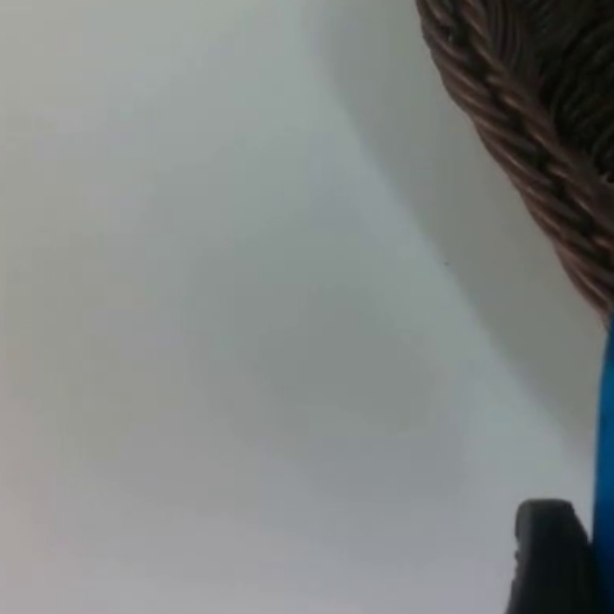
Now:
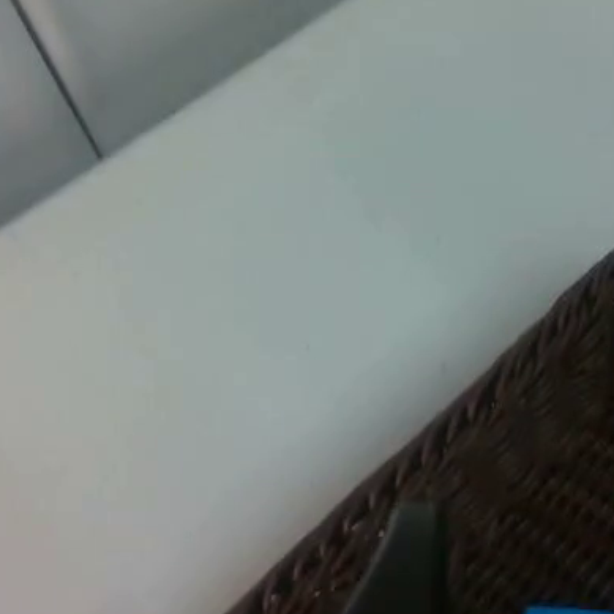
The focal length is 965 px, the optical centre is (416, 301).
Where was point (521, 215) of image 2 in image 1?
out of view
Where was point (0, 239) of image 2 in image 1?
out of view
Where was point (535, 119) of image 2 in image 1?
out of view
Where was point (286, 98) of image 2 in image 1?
out of view
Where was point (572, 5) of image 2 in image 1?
out of view
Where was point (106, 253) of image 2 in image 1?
out of view
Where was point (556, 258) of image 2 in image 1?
out of view
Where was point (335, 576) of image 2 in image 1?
out of view
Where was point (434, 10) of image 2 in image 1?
out of view
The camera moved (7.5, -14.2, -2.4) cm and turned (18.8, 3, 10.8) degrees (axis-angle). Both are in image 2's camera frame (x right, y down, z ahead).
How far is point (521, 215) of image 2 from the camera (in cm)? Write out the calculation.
Same point in image 1: out of view, so can't triangulate
Depth ≈ 45.6 cm
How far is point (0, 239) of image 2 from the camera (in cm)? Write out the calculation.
Same point in image 1: out of view, so can't triangulate
Depth ≈ 45.8 cm
